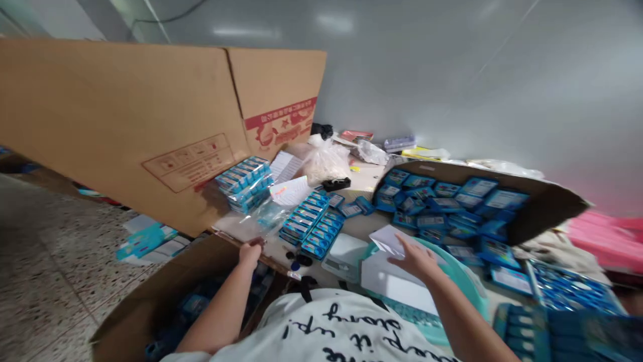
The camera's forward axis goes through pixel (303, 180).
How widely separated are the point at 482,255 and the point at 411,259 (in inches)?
16.21

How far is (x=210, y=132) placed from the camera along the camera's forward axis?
0.442m

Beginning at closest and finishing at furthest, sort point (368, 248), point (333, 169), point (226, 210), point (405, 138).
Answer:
point (368, 248), point (226, 210), point (333, 169), point (405, 138)

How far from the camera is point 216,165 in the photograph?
542 mm

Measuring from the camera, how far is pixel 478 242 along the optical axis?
59.3 centimetres

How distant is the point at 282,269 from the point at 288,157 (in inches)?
25.97

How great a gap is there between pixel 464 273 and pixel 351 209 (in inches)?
16.20

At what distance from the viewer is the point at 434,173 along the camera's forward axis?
653 millimetres

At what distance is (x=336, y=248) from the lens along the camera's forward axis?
600 mm

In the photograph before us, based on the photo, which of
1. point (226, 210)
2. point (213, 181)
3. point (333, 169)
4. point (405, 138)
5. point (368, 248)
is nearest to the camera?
point (368, 248)

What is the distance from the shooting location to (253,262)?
0.444 m

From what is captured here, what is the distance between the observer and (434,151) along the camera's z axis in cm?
96.0

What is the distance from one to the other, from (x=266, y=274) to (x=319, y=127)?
1397 mm

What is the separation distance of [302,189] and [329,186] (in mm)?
139

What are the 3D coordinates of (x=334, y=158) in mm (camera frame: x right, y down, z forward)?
(171, -161, 868)

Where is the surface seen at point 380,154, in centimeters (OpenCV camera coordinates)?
(49.2, -22.8, 101.4)

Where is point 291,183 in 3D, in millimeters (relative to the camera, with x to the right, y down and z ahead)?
(-62, 16, 760)

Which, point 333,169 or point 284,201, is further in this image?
point 333,169

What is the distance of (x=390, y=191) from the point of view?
73.8cm

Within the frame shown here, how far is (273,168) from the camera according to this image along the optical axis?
0.863m

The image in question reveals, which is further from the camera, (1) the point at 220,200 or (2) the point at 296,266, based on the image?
(1) the point at 220,200

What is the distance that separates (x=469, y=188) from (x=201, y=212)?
3.513ft

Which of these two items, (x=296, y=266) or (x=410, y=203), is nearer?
(x=296, y=266)
